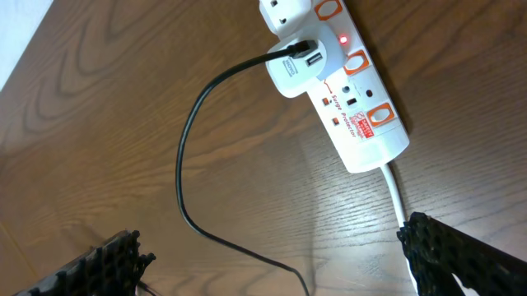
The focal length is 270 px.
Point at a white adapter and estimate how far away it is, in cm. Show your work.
Pixel: (297, 73)
Endpoints: (272, 77), (338, 40)
Span in the image = sqrt((338 - 272)**2 + (77 - 40)**2) = 76 px
Physical span ~ 6.4 cm
Depth = focal length * physical span / span in the image = 270 * 6.4 / 76 = 22.7 cm
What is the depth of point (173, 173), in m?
0.435
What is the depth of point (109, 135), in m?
0.473
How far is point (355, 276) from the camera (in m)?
0.349
